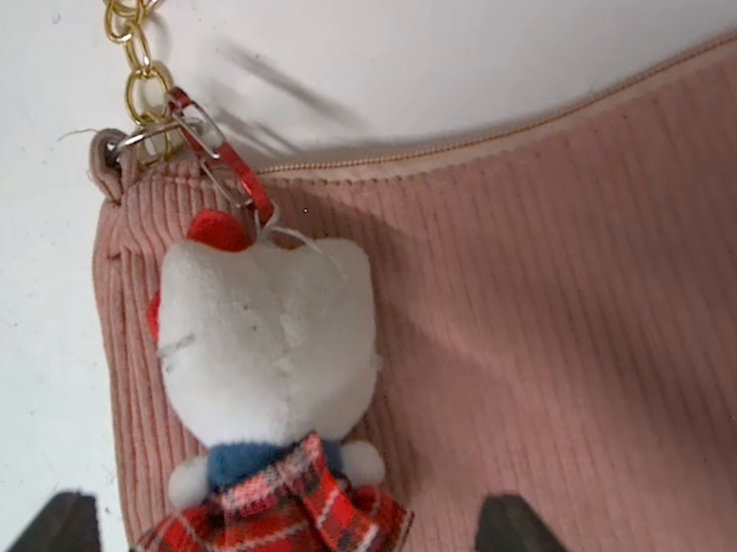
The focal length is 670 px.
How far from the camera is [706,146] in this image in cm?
16.7

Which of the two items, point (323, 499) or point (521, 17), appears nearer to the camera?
point (323, 499)

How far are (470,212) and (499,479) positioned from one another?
6.1 centimetres

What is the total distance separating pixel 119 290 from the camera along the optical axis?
0.210 metres

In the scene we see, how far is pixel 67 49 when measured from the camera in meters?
0.228

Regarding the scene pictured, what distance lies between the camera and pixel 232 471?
15.9 cm

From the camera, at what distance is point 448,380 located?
18.2 cm

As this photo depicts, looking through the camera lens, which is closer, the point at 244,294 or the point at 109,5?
the point at 244,294

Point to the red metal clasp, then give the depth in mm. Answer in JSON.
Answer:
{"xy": [220, 156], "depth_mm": 192}

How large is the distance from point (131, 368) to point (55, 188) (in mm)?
71

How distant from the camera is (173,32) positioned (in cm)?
21.4

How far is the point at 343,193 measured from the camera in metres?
0.191

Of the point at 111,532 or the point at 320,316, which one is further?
the point at 111,532

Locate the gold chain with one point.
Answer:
(135, 43)

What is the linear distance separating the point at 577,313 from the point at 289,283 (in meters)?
0.069

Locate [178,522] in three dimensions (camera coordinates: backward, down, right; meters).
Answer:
(-0.157, 0.051, -0.044)

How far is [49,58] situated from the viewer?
230mm

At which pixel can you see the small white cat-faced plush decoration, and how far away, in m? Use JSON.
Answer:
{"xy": [273, 342], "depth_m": 0.160}

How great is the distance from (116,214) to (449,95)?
0.111m

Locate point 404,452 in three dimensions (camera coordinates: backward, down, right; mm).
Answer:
(-185, 41, 8)
